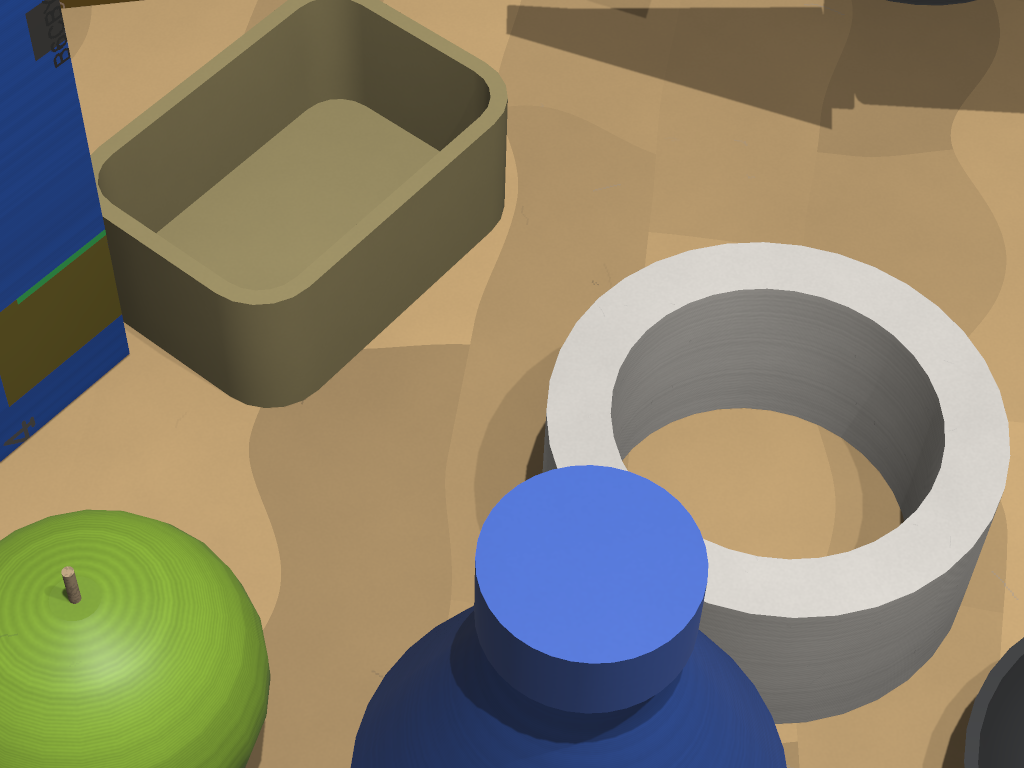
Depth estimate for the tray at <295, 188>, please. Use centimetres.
57
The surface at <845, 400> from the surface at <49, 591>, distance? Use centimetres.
21
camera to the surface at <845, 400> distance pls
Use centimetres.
52
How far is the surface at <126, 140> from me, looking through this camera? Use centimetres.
53
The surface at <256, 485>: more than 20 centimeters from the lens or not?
yes
